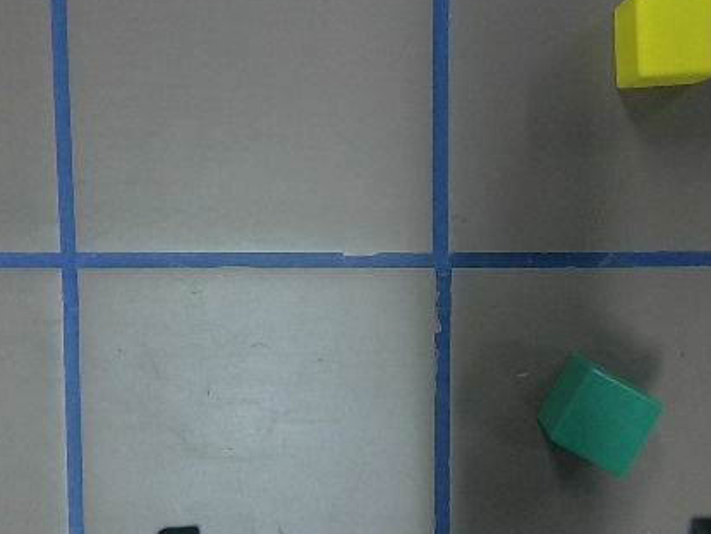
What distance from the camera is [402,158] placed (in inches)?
19.75

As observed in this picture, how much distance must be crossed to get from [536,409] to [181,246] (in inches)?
9.90

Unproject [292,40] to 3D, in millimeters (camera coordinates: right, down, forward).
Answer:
(-39, -142, 498)

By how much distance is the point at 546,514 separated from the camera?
518 millimetres

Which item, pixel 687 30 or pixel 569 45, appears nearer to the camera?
pixel 687 30

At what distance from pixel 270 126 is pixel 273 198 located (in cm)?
4.6

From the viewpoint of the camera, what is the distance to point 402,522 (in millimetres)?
523

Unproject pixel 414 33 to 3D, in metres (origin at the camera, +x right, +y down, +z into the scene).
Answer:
(0.037, -0.146, 0.494)

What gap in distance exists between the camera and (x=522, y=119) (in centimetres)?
49.6

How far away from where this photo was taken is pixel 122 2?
501mm

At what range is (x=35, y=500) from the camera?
53.3cm

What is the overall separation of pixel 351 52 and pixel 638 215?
20.8 cm

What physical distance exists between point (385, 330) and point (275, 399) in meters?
0.08

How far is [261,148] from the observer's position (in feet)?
1.66

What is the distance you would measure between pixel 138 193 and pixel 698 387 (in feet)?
1.24

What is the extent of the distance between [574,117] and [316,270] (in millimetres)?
189

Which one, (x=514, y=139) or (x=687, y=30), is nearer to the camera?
(x=687, y=30)

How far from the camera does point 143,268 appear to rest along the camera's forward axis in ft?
1.69

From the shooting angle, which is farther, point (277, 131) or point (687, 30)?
point (277, 131)

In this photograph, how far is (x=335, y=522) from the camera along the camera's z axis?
525 mm

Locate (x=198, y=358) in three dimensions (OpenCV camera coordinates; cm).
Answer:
(-10.2, 5.9, 52.0)
